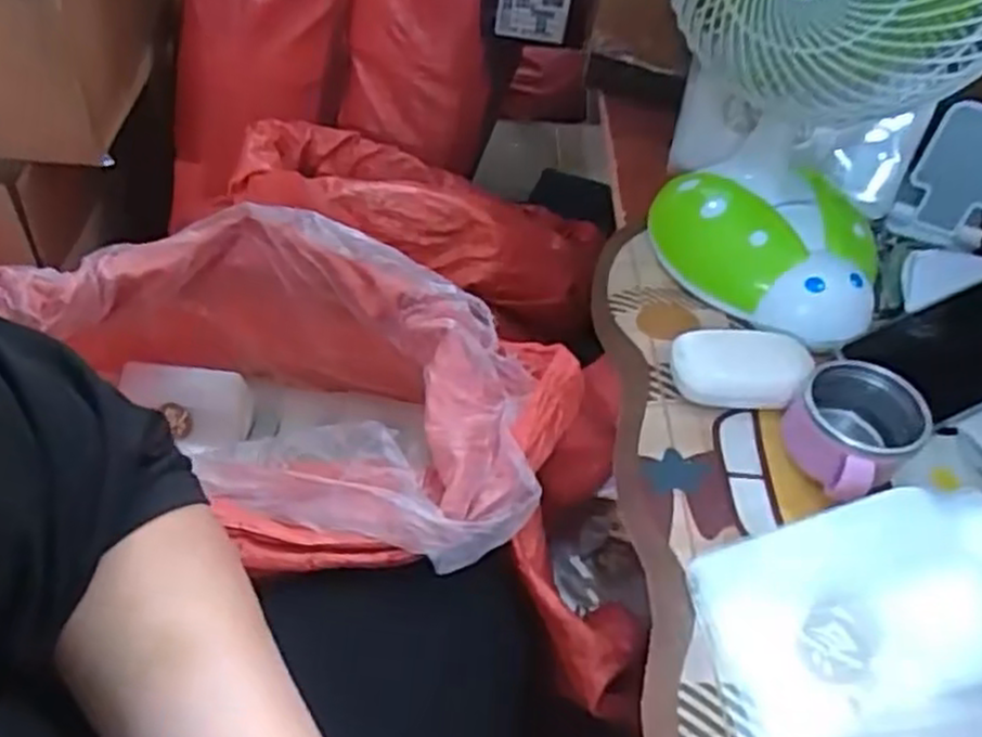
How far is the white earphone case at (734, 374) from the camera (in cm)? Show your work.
Edge pixels: (669, 360), (815, 366)
Real size ≈ 9.6 cm
Size in the image = √((815 - 669)² + (366 - 360)²) = 146 px
Focal length ≈ 810 px
Depth = focal length × real size / size in the image = 810 × 9.6 / 146 = 53.3 cm
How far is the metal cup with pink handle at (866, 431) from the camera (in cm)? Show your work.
Edge pixels: (804, 474), (902, 377)
Real size ≈ 8.3 cm
Size in the image = √((902 - 804)² + (474 - 377)²) = 138 px
Depth = focal length × real size / size in the image = 810 × 8.3 / 138 = 48.7 cm
